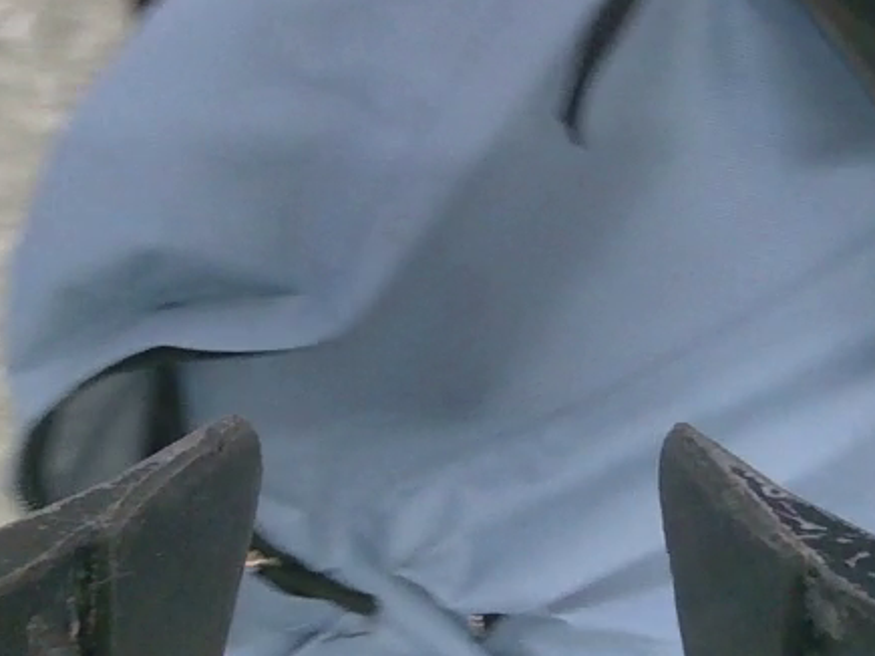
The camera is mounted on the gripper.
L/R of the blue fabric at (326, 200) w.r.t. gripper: Left.
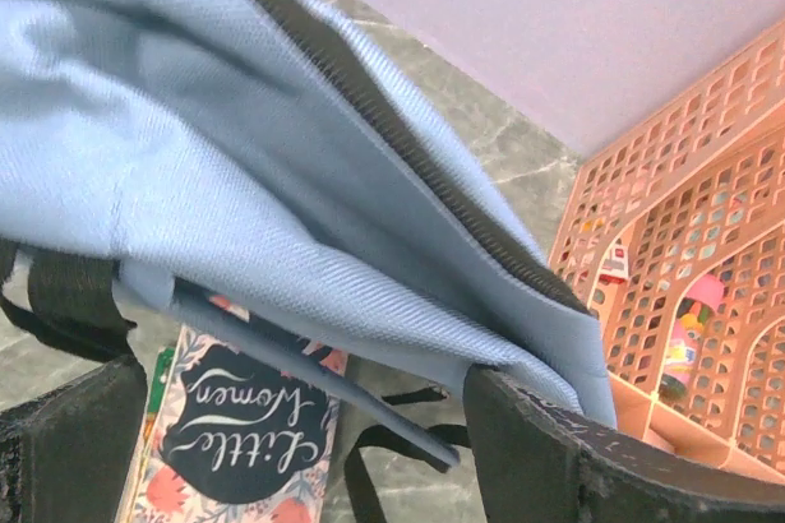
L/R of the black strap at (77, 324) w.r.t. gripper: Left.
